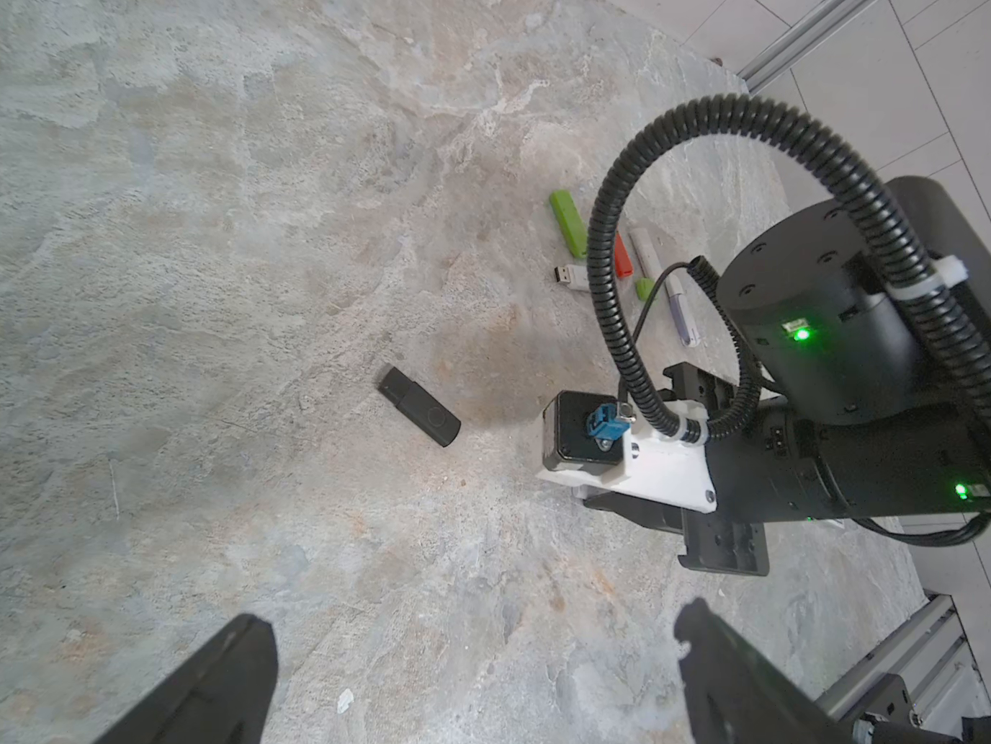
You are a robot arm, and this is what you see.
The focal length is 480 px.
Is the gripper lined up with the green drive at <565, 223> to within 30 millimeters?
no
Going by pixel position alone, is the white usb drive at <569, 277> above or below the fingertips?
above
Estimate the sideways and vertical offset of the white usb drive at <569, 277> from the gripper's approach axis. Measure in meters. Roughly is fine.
0.07 right, 0.03 down
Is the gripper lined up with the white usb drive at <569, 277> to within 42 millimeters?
no
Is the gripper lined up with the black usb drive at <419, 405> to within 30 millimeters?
no
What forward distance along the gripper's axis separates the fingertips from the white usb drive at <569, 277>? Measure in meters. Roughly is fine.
0.30
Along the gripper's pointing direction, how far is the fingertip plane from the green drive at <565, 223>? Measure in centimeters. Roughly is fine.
33
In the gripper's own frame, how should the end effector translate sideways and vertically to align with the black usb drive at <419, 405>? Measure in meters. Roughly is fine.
0.03 left, 0.06 down
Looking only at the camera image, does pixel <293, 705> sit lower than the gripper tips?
yes
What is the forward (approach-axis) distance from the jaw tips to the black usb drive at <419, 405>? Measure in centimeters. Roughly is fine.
17
